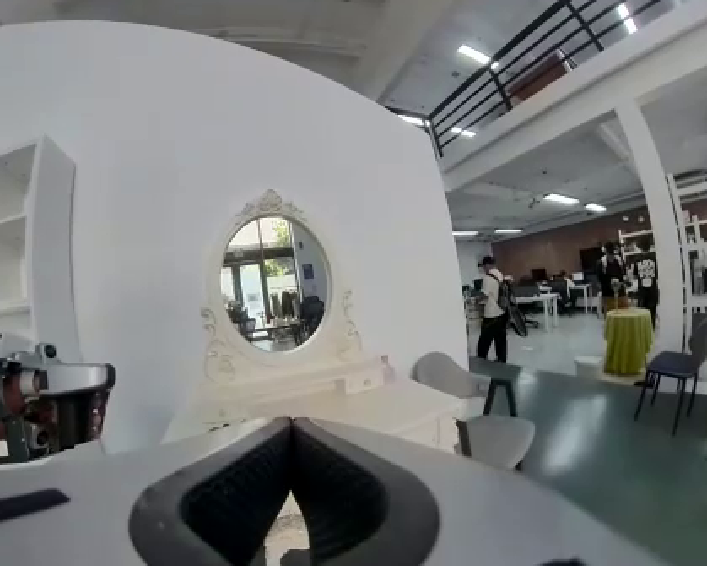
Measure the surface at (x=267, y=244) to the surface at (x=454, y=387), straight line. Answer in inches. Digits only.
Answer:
46.6
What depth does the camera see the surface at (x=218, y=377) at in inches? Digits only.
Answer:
33.6
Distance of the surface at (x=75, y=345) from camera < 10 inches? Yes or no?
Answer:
no
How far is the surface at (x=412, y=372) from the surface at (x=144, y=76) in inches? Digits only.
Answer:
80.4
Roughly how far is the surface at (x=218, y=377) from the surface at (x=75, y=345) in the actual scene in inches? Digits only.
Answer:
24.6
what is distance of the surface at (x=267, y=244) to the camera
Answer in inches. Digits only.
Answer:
40.4
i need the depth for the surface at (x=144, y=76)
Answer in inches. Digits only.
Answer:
31.6
